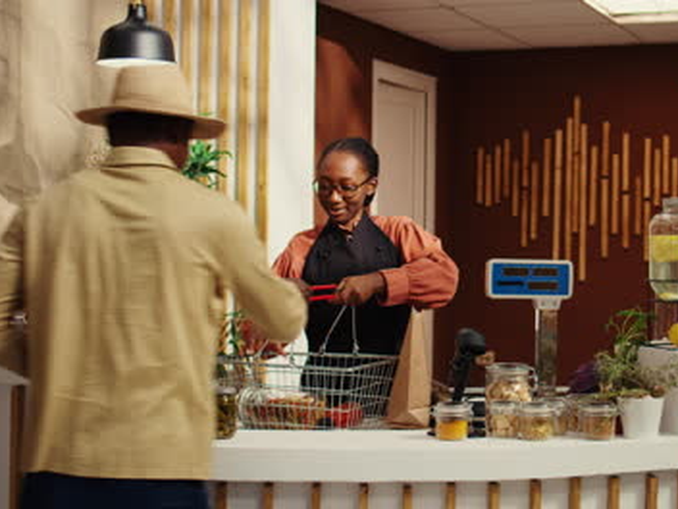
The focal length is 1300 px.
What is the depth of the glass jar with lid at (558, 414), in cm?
303.5
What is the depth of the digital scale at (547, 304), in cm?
322.1
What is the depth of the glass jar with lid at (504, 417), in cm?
299.8
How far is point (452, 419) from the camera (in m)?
2.94
